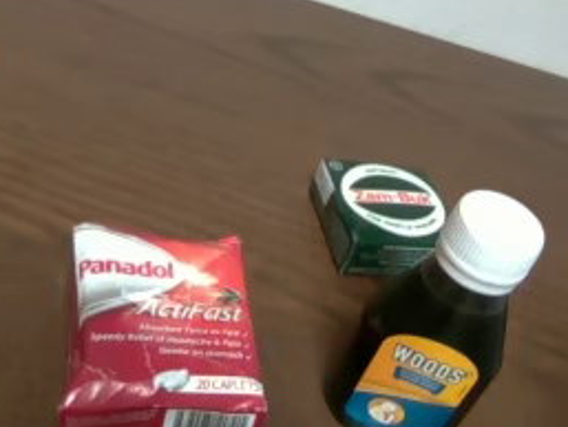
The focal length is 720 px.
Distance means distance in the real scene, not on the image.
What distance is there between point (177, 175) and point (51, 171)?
0.07 metres

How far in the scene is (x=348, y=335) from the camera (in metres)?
0.33

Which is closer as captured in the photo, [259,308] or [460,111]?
[259,308]

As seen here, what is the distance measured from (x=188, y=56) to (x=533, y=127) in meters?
0.26

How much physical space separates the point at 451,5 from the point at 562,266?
0.28m

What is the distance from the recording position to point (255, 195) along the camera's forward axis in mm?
389

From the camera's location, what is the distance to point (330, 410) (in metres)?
0.30

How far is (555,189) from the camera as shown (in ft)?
1.57

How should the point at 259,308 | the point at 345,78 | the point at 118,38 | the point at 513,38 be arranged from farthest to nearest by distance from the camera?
1. the point at 513,38
2. the point at 345,78
3. the point at 118,38
4. the point at 259,308

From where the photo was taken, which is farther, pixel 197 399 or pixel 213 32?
pixel 213 32

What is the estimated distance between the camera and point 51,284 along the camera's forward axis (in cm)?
30.6

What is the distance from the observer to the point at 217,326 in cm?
26.7

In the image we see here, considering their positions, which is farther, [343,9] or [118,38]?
[343,9]

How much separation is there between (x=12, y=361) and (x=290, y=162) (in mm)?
203

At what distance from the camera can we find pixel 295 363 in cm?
31.0

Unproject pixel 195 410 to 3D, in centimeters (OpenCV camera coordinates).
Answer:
(-3.0, 6.6, 24.6)

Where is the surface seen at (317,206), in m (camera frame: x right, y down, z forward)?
(0.017, -0.004, 0.388)

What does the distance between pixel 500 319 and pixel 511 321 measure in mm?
128

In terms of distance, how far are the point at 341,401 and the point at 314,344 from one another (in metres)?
0.04

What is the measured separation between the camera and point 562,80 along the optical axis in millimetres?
621

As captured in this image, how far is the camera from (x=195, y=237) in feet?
1.15

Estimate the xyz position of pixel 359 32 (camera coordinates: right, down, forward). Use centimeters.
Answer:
(6.1, -14.9, 58.4)

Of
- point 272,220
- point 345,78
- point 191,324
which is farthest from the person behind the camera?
point 345,78
